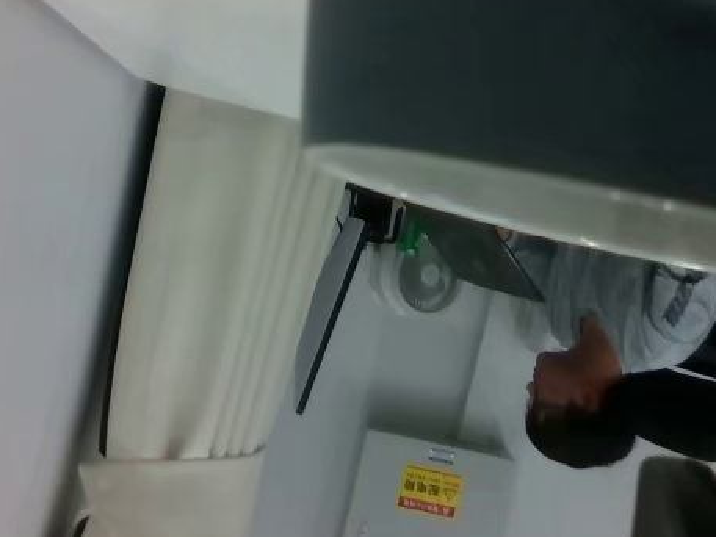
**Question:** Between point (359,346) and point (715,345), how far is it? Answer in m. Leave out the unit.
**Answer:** 1.44

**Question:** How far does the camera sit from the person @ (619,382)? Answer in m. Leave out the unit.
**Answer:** 2.15

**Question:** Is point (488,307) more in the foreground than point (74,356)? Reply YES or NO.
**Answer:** NO

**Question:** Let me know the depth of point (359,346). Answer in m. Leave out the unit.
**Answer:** 3.31

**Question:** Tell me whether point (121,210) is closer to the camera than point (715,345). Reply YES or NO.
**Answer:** YES

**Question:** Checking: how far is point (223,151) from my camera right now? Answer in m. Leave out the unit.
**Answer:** 0.80

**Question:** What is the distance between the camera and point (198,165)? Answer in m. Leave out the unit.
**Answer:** 0.80

